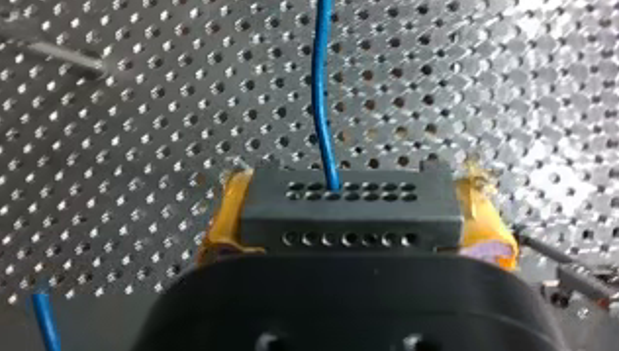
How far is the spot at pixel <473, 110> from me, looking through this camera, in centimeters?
39.0

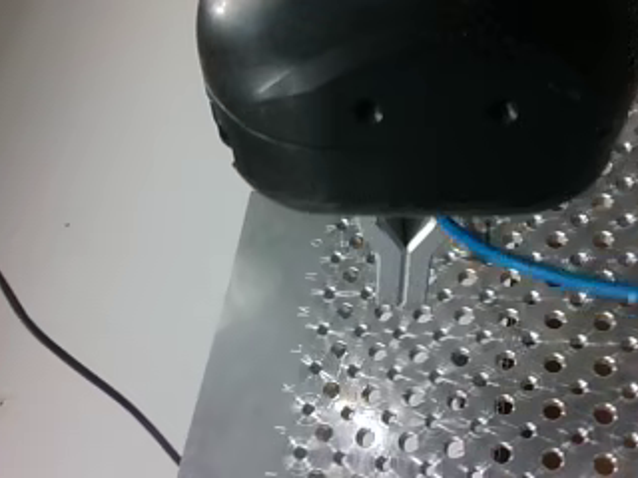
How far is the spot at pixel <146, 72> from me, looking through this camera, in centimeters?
156.2

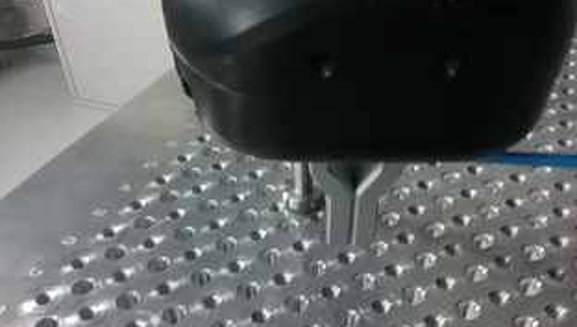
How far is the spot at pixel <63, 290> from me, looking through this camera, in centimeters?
21.8

